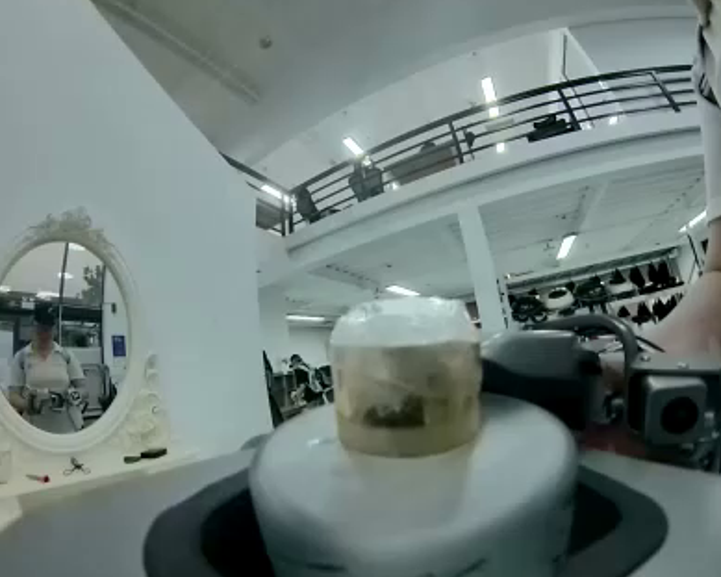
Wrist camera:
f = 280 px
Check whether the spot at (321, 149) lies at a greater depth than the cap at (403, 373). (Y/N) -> Y
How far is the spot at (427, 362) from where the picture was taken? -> 69mm
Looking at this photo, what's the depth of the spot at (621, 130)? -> 1840mm
